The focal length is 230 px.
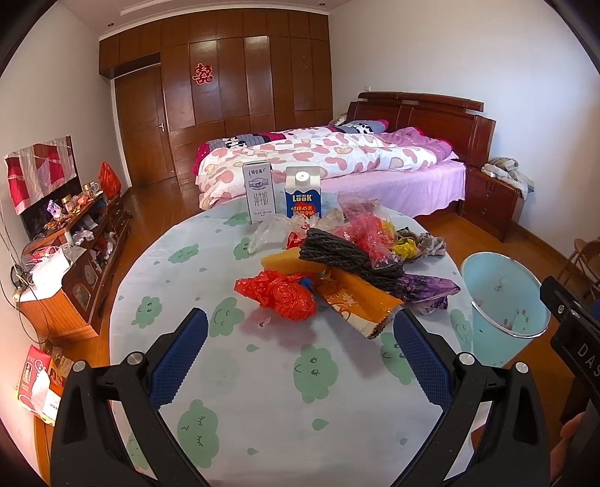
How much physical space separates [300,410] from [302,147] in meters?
1.444

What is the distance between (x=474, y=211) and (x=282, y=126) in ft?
9.713

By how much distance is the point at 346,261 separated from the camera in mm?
261

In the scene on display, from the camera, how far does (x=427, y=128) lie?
72.88 inches

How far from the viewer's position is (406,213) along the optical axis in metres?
1.403

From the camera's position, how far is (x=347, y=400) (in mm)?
177

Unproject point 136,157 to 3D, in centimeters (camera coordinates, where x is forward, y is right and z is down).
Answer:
(286.0, -265.5, -144.9)

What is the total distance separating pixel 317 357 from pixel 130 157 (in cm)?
411.3

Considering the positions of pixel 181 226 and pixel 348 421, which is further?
pixel 181 226

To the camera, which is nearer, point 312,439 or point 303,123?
point 312,439

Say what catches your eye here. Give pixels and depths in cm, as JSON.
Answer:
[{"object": "purple wrapper", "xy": [431, 290], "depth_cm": 24.3}, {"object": "round table", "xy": [263, 375], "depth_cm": 20.8}, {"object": "white milk carton", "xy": [259, 192], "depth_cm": 45.4}, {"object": "red plastic bag", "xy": [285, 294], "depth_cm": 24.1}, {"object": "orange wrapper", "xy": [356, 300], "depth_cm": 23.5}, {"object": "blue carton", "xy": [303, 193], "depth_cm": 46.0}]

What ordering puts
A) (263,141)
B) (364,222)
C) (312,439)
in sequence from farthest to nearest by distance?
(263,141) > (364,222) > (312,439)

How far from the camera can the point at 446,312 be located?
0.247m

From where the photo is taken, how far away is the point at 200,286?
329 millimetres

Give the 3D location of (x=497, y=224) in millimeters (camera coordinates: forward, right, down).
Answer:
(1389, 1625, -183)

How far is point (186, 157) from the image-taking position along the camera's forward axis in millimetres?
2953

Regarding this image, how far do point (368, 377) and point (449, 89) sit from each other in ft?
8.748

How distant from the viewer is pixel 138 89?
2.279 m
